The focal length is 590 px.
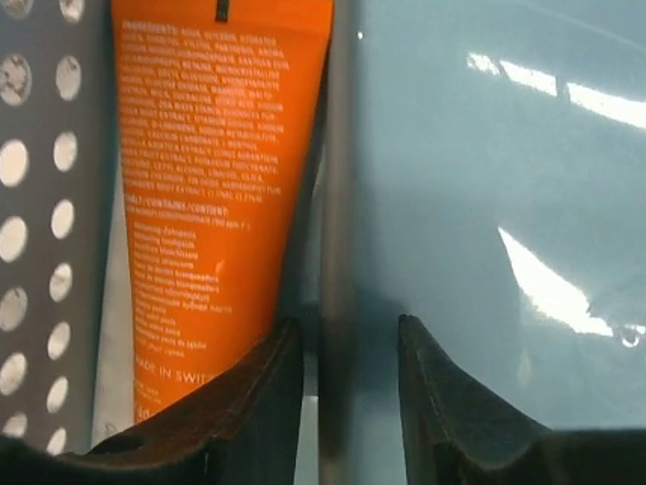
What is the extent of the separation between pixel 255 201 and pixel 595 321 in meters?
0.09

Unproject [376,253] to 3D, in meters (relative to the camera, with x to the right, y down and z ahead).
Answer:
(0.013, 0.003, 0.142)

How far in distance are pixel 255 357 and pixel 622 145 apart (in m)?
0.09

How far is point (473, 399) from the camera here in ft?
0.29

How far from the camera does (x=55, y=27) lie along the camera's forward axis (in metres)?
0.12

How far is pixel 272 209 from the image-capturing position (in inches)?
4.95

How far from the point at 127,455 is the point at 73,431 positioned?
0.10 metres

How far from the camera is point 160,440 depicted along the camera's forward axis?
78 millimetres

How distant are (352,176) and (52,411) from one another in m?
0.09

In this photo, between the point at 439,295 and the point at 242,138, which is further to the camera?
the point at 439,295

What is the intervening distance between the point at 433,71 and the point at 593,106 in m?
0.04

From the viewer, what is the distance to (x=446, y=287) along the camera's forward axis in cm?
14.2

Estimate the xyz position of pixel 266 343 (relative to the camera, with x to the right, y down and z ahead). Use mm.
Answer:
(-12, 21, 124)

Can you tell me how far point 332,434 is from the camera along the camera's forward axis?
15.2cm

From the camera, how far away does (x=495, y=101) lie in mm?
129

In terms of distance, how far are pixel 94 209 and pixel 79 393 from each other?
0.05 metres

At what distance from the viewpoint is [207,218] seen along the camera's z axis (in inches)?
4.93

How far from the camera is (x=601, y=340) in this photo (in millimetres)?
141

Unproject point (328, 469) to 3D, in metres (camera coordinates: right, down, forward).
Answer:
(0.002, 0.060, 0.155)

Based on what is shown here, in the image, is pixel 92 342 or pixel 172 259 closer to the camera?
pixel 172 259

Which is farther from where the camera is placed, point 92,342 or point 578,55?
point 92,342
